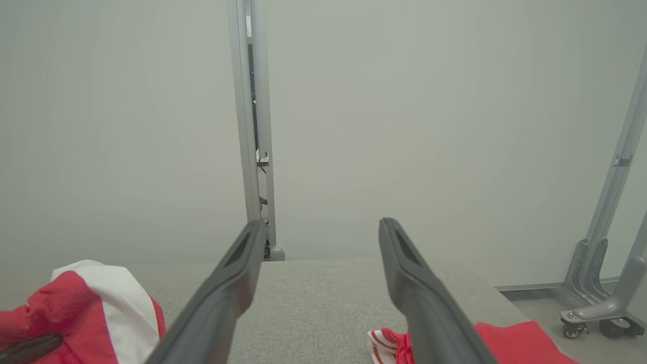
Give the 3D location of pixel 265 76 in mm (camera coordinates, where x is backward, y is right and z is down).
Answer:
(-643, -131, -236)

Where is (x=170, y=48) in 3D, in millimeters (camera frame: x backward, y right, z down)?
(-600, -322, -280)

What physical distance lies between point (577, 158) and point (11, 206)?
1430 mm

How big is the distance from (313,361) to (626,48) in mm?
1016

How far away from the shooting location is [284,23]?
2.042 feet

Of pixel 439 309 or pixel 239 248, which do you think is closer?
pixel 439 309

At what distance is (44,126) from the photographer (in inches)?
23.45

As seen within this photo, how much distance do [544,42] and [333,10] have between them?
1.652 feet

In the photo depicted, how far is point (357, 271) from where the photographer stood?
16.65 inches

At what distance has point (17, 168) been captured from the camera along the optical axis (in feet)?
1.980

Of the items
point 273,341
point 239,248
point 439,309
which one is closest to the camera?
point 439,309

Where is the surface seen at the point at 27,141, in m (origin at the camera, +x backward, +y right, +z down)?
(-0.595, -0.657, -0.091)

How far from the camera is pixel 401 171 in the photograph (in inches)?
28.39

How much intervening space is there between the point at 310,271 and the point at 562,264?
857 millimetres

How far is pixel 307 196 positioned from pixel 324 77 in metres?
0.282

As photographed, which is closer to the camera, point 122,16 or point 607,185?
point 122,16

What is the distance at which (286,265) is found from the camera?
43.7 centimetres

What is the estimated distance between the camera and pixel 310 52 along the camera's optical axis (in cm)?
64.0

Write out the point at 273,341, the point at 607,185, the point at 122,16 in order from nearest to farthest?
the point at 273,341, the point at 122,16, the point at 607,185

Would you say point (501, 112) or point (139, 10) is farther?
point (501, 112)

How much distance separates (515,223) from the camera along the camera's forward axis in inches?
30.78

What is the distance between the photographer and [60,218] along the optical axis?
64.2cm

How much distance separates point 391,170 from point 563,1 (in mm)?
547
